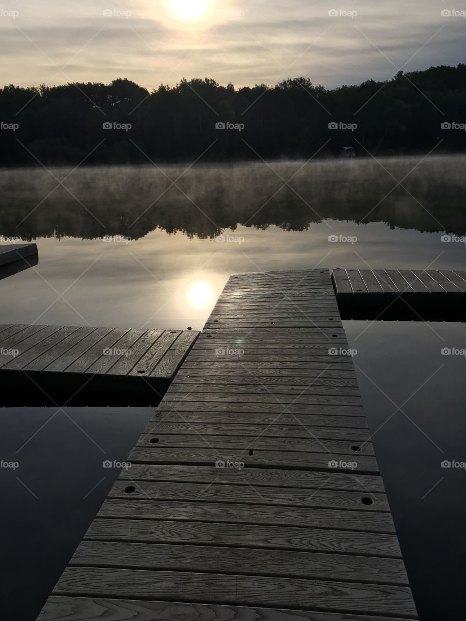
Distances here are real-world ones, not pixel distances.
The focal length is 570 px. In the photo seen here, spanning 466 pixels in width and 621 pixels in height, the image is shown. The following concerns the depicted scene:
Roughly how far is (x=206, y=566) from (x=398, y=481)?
1799mm

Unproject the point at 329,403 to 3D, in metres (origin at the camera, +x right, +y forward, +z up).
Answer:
(0.64, 3.75, -0.61)

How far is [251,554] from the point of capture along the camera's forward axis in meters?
2.26

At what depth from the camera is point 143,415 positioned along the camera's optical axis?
14.9 ft

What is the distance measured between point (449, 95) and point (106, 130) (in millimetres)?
34943

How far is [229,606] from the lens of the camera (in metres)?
1.99

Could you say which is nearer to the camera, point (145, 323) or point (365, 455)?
point (365, 455)

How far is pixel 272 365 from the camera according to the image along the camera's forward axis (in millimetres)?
4535

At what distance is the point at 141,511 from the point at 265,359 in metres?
2.29

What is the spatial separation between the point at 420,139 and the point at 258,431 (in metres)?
59.0

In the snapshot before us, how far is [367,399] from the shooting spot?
4.77 metres

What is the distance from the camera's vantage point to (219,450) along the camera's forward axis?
3129mm

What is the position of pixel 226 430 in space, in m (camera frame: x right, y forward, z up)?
(-0.04, 3.39, -0.72)

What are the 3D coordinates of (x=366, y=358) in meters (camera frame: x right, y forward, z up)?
(1.34, 5.70, -0.48)

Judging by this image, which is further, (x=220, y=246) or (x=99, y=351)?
(x=220, y=246)

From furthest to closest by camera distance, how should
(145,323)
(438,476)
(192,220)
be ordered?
(192,220), (145,323), (438,476)

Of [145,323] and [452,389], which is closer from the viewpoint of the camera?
[452,389]

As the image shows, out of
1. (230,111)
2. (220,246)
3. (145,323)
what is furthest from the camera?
(230,111)

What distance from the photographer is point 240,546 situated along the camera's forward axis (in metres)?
2.31

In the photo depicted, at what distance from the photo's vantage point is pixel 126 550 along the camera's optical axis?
228cm

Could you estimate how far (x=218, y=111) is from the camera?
177ft

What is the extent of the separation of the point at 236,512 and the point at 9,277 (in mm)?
8700

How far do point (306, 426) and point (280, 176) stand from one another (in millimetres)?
34356
